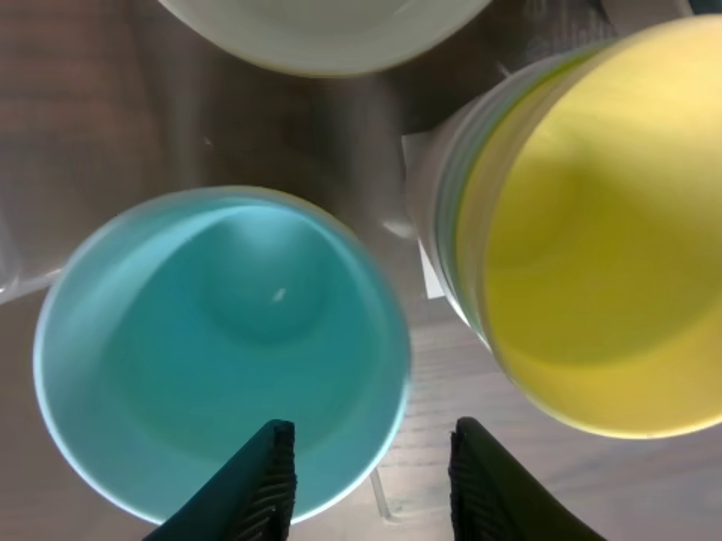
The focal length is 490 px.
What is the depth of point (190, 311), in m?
0.186
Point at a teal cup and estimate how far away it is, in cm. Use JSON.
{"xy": [223, 325], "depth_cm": 19.7}
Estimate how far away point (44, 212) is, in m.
0.200
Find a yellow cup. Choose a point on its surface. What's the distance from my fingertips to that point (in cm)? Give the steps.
Where the fingertips would meet: pixel (356, 444), depth ≈ 9.5 cm
Yellow cup: pixel (653, 286), depth ≈ 13.0 cm
Forward = object depth - fingertip depth = 13.0 - 9.5 = 3.5 cm
Right of the fingertips ≈ 7.9 cm
Down from the fingertips ≈ -3.0 cm
Total distance = √(forward² + right² + down²) = √(3.5² + 7.9² + (-3.0)²) = 9.1 cm
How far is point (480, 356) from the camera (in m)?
0.233
